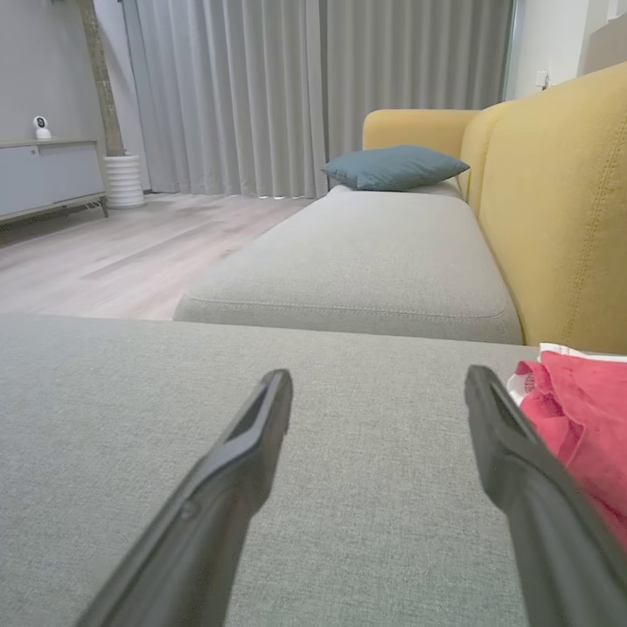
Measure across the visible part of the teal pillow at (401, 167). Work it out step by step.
Actual size ≈ 53.3 cm
Edges: (331, 177), (459, 160)
Size in the image = sqrt((459 - 331)^2 + (177 - 160)^2) = 129 px
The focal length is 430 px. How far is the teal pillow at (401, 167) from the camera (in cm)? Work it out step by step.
Depth = focal length * actual size / size in the image = 430 * 53.3 / 129 = 177.7 cm
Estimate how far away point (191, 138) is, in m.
3.72
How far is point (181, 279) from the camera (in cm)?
178.7
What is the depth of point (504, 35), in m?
3.12
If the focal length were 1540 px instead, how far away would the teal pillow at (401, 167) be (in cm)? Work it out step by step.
Depth = focal length * actual size / size in the image = 1540 * 53.3 / 129 = 636.3 cm
